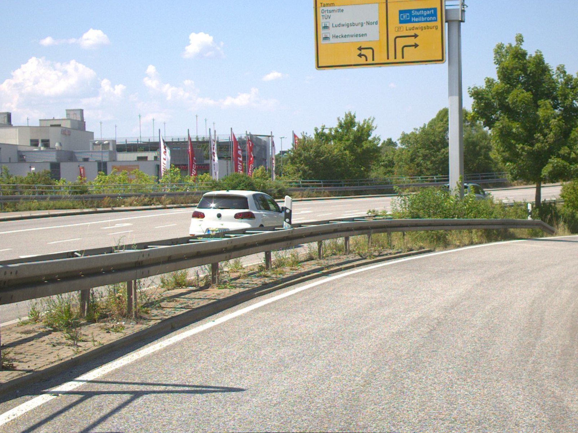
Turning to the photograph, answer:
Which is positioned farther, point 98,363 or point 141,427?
point 98,363

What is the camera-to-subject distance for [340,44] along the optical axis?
39.8m

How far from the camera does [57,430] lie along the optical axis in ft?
25.7

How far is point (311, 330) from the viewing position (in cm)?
1391

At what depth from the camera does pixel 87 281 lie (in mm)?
11455

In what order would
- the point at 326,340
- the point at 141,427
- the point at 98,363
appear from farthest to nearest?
the point at 326,340, the point at 98,363, the point at 141,427

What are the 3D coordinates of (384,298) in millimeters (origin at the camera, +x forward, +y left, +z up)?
(17954, -1392, -1191)

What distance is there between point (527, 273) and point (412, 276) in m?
3.11

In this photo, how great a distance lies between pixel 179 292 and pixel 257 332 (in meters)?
4.01

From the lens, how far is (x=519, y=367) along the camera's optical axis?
11315mm

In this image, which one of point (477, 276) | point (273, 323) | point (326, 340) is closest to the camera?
point (326, 340)

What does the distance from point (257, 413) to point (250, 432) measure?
81cm

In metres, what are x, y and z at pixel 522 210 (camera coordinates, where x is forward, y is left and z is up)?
(44.64, -8.43, 0.21)

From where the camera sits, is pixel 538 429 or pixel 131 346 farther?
pixel 131 346

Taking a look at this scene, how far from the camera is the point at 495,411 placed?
8.94m

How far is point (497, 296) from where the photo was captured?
19.1 metres

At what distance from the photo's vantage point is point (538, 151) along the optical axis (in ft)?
158

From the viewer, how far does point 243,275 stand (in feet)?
67.9

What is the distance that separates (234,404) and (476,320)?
697 centimetres

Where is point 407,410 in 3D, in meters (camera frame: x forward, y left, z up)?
(8.90, -0.85, -1.39)

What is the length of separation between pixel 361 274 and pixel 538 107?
2705 cm

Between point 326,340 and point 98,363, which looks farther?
point 326,340

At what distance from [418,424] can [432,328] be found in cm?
606
